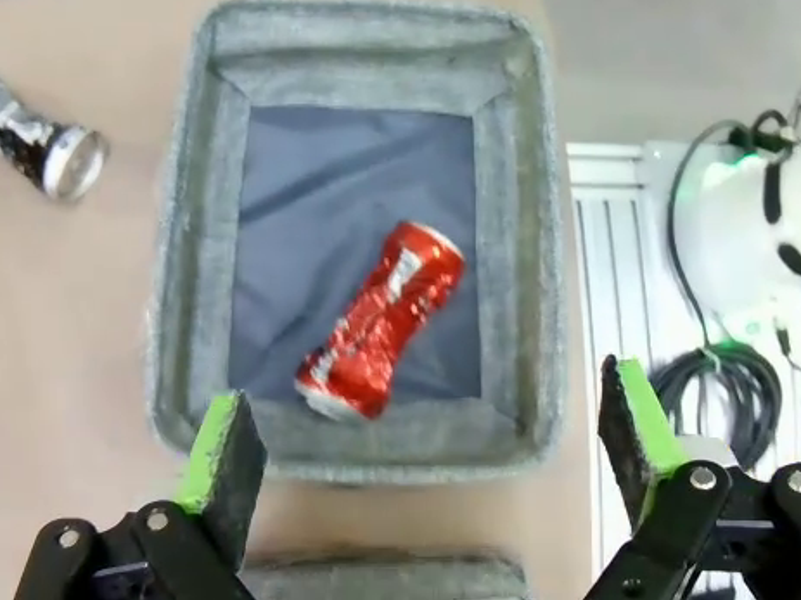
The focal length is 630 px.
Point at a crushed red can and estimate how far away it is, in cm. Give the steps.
Position in the image: (383, 322)
Edges: (324, 414), (442, 237)
Size in pixels = √((442 − 324)² + (414 − 237)²) = 213 px
True size ≈ 12.4 cm
Depth = focal length × true size ÷ size in pixels = 630 × 12.4 ÷ 213 = 36.7 cm
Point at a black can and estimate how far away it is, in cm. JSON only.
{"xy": [26, 135], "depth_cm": 36.5}
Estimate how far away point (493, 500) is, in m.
0.383
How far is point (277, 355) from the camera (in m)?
0.387
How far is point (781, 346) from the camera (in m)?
0.549
